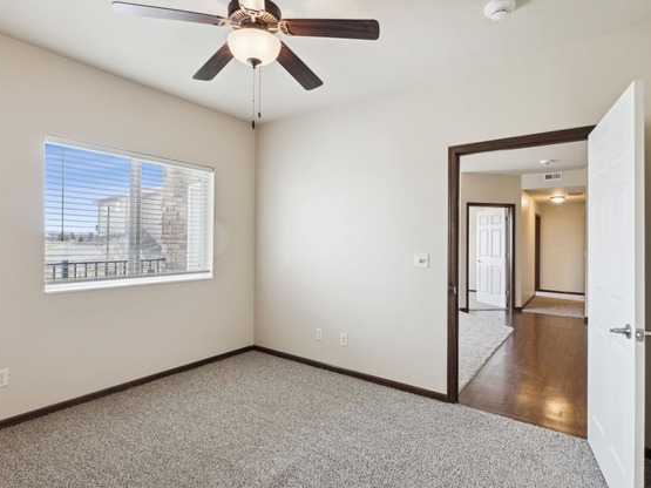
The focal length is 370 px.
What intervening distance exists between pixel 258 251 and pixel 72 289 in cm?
195

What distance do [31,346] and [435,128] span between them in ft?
11.6

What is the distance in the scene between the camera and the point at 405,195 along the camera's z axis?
10.8ft

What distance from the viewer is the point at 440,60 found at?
9.03 feet

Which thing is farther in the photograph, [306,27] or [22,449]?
[22,449]

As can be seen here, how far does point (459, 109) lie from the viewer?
302 centimetres

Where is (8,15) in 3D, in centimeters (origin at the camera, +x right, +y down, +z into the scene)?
(-195, -141, 222)

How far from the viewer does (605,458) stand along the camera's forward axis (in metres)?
2.04

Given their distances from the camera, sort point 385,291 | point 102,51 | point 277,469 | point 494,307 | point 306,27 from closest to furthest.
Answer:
1. point 306,27
2. point 277,469
3. point 102,51
4. point 385,291
5. point 494,307

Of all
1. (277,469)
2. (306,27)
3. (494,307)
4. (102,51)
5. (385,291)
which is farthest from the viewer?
(494,307)

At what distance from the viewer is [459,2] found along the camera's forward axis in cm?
208

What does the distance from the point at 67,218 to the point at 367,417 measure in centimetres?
277

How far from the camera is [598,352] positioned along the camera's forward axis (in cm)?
227

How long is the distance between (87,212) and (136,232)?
0.46 metres

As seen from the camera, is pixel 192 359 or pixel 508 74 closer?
pixel 508 74

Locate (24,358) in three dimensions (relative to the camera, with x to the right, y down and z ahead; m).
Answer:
(-2.14, 0.81, 2.56)

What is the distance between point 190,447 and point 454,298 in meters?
2.23

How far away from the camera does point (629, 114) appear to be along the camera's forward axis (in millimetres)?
1772

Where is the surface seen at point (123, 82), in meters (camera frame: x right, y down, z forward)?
(-1.73, -1.38, 3.09)

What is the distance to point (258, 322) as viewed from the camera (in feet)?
14.3

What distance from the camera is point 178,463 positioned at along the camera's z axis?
2130 mm

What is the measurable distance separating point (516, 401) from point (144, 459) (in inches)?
111
